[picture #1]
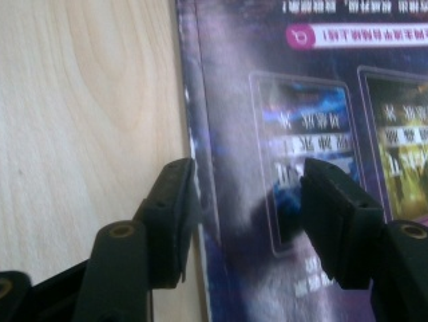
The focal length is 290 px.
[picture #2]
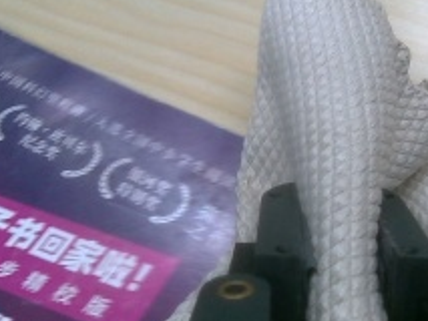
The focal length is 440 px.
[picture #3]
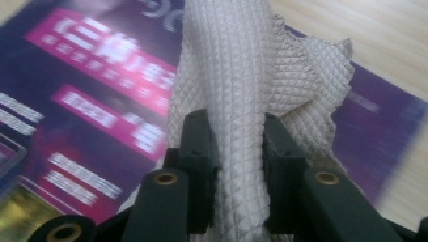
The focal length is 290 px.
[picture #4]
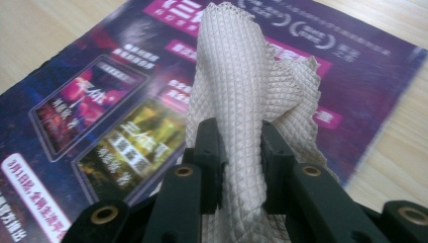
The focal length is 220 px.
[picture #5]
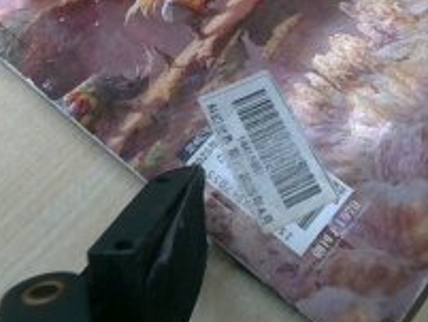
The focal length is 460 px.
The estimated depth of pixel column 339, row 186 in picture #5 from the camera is 10.6 cm.
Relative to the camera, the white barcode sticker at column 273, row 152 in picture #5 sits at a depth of 10.4 cm.
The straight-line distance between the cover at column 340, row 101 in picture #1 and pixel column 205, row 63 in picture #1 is 5.9 cm.
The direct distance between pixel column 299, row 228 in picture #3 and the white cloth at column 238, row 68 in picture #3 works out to 4.6 cm.
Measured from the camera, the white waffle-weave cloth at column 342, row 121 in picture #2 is 8.1 cm away.
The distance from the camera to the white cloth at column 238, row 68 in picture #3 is 8.5 cm.
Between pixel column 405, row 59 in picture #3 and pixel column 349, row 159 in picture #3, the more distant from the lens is pixel column 405, row 59 in picture #3.
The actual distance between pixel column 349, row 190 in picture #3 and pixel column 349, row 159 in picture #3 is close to 5.9 cm.
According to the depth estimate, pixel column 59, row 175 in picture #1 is 11.0 cm from the camera.
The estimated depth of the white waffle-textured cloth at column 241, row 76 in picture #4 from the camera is 8.3 cm.
